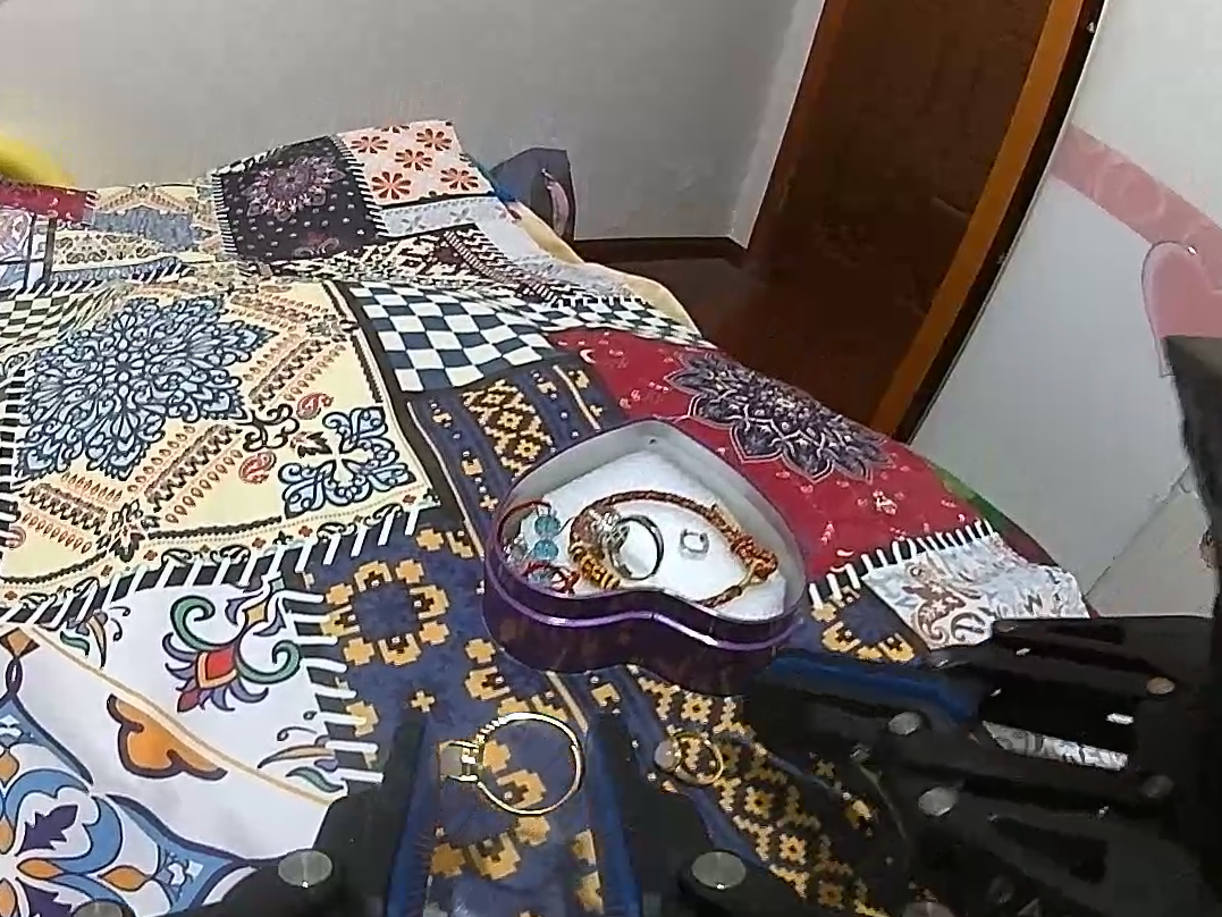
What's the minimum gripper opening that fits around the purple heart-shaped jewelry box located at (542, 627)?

That'd be about 3.9 inches.

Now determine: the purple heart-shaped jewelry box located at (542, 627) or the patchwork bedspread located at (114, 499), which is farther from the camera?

The patchwork bedspread lies farther out.

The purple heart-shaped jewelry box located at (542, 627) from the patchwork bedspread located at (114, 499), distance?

Estimated: 6.6 inches.

